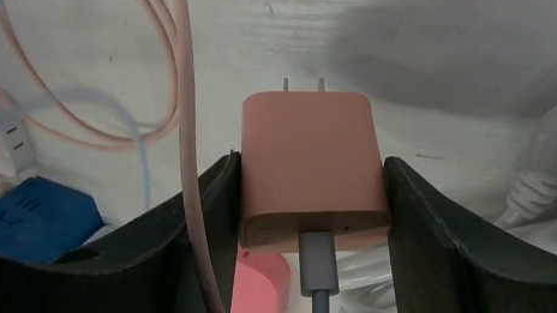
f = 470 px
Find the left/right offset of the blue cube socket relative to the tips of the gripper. left: 17.4 cm
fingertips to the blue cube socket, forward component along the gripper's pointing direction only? 5.4 cm
